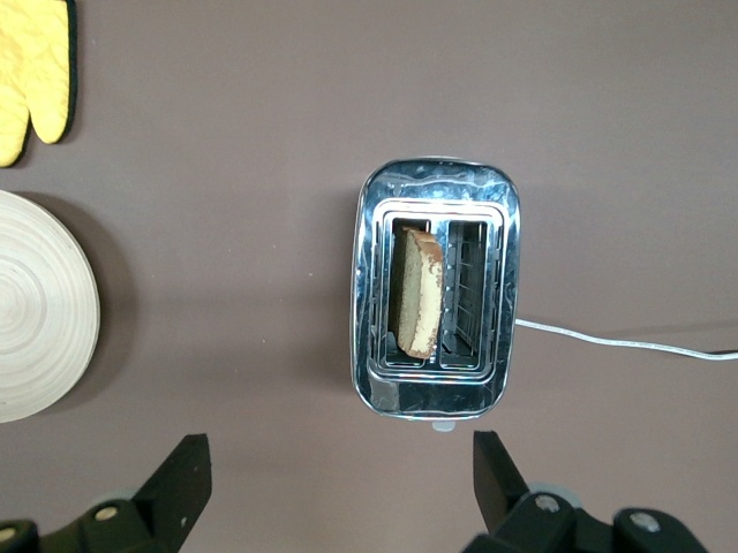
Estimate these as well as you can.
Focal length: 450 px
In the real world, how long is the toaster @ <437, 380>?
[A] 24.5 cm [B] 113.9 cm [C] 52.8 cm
[A]
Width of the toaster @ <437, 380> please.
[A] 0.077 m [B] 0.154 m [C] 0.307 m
[B]
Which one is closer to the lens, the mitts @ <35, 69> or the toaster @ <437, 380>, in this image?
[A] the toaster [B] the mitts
[A]
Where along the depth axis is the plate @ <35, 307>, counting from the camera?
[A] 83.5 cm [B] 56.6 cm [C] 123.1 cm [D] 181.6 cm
[B]
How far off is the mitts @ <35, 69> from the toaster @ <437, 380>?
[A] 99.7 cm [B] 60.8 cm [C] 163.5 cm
[B]
